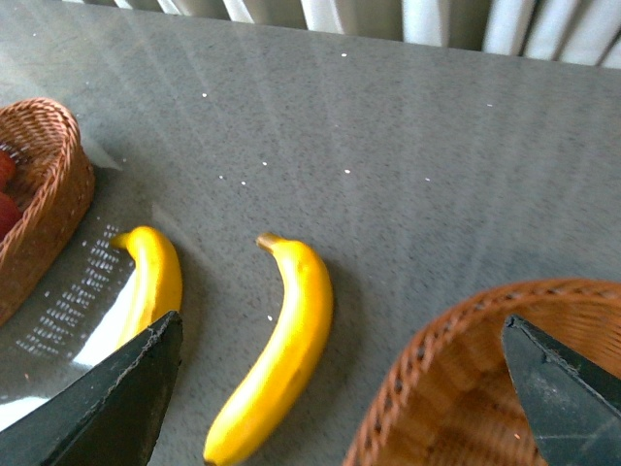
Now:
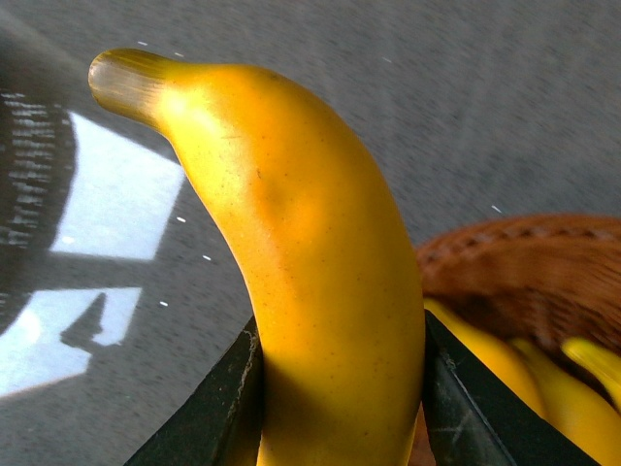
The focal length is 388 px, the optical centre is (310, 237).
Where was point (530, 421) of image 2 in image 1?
on the gripper
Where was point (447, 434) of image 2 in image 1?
on the gripper
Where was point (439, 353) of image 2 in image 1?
on the gripper
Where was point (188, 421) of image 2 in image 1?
on the gripper
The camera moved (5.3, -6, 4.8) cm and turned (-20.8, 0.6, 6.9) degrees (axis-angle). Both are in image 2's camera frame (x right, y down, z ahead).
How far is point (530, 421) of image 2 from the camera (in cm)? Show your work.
Same point in image 1: it moves with the camera, so can't triangulate
Estimated depth: about 6.4 cm
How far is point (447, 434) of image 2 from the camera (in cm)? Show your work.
Same point in image 1: it moves with the camera, so can't triangulate
Estimated depth: about 8.0 cm
